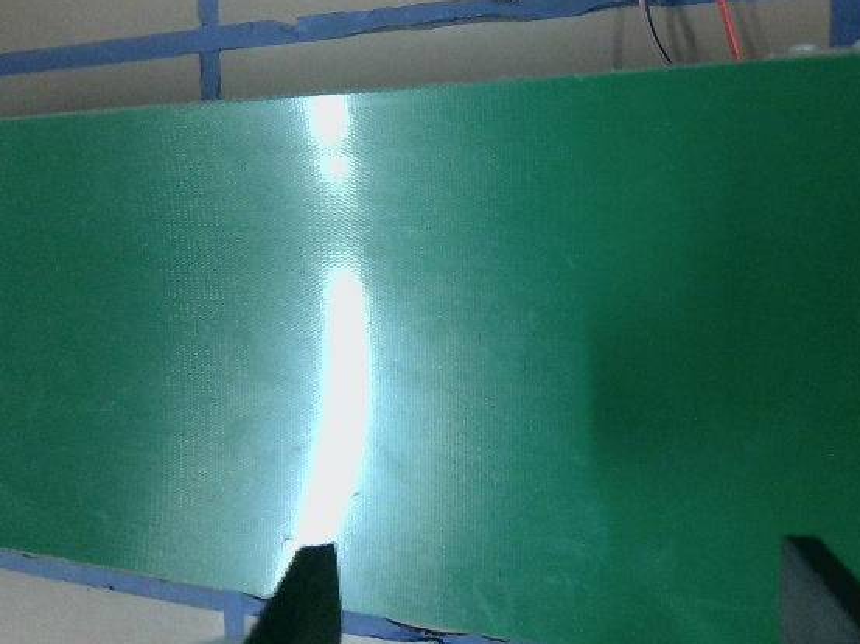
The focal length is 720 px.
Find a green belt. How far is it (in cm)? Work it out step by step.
Position in the image: (335, 374)
Opposite edges: (497, 84), (497, 635)
Apparent size = 635 - 84 = 551 px
True size ≈ 14.8 cm
Depth = focal length × true size / apparent size = 720 × 14.8 / 551 = 19.3 cm
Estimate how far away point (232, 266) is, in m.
0.218
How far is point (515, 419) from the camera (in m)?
0.194
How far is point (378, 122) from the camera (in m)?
0.199
